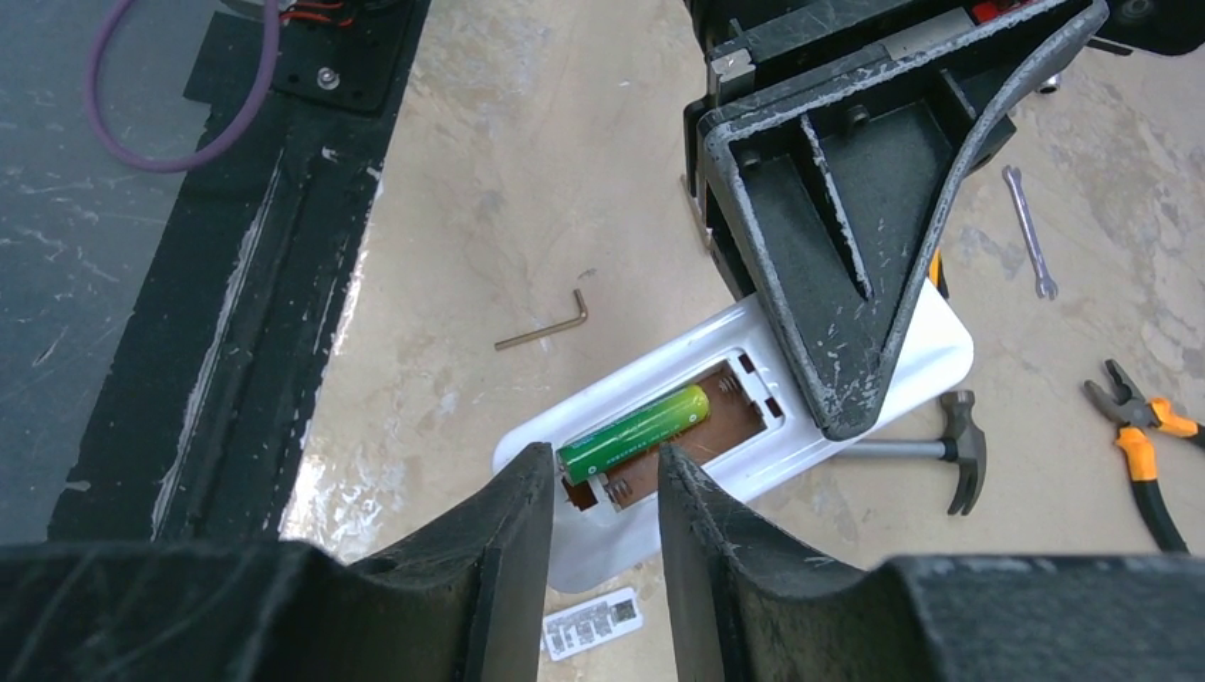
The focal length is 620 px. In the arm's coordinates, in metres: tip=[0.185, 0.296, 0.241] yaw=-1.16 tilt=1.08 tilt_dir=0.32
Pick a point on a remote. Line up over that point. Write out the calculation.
Remote: pixel (927, 355)
Where the gripper would land: (598, 462)
Gap right in the picture ≈ 0.081 m
Gap up in the picture ≈ 0.027 m
Picture right, in the arm's axes = (cos(yaw), sin(yaw)) = (cos(-1.16), sin(-1.16)) = (0.399, -0.917)
Picture up, in the arm's axes = (-sin(yaw), cos(yaw)) = (0.917, 0.399)
Move = gap right × picture right + gap up × picture up = 0.081 × (0.399, -0.917) + 0.027 × (0.917, 0.399) = (0.057, -0.064) m
New position = tip + move = (0.185, 0.296) + (0.057, -0.064) = (0.242, 0.232) m
Distance to move = √(0.057² + (-0.064)²) = 0.086 m
Lined up before the move (within 0.02 m)? 0.086 ≥ 0.02, so no
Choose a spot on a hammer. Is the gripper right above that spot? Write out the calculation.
Hammer: pixel (966, 448)
Where the gripper would land: (598, 462)
Gap right in the picture ≈ 0.273 m
Gap up in the picture ≈ 0.027 m
Picture right, in the arm's axes = (cos(yaw), sin(yaw)) = (cos(-1.16), sin(-1.16)) = (0.399, -0.917)
Picture up, in the arm's axes = (-sin(yaw), cos(yaw)) = (0.917, 0.399)
Move = gap right × picture right + gap up × picture up = 0.273 × (0.399, -0.917) + 0.027 × (0.917, 0.399) = (0.134, -0.240) m
New position = tip + move = (0.185, 0.296) + (0.134, -0.240) = (0.319, 0.056) m
Distance to move = √(0.134² + (-0.240)²) = 0.275 m
Lined up (within 0.02 m)? 0.275 ≥ 0.02, so no
